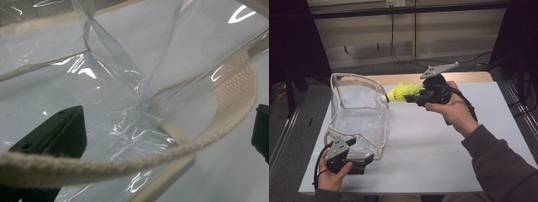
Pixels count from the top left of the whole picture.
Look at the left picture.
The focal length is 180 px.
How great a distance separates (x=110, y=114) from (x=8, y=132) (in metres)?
0.11

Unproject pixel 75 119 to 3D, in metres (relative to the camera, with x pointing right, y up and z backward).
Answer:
(-0.025, -0.008, -0.081)

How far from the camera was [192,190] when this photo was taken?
150 millimetres

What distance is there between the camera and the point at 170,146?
177 millimetres

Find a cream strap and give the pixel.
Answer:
[232,92]

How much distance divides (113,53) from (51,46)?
0.11 metres

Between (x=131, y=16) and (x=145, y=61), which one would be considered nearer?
(x=145, y=61)

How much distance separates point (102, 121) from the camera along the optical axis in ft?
0.68

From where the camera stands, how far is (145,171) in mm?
161

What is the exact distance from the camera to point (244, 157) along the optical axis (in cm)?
16.8

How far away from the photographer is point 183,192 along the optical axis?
0.15 metres

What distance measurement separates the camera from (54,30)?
369mm

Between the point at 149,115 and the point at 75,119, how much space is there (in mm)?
135

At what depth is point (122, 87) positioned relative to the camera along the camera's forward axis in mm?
246

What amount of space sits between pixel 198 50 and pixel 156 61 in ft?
0.27

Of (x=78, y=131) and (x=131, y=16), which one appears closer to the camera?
(x=78, y=131)

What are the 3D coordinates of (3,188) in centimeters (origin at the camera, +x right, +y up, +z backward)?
(-3.4, -2.3, -5.0)
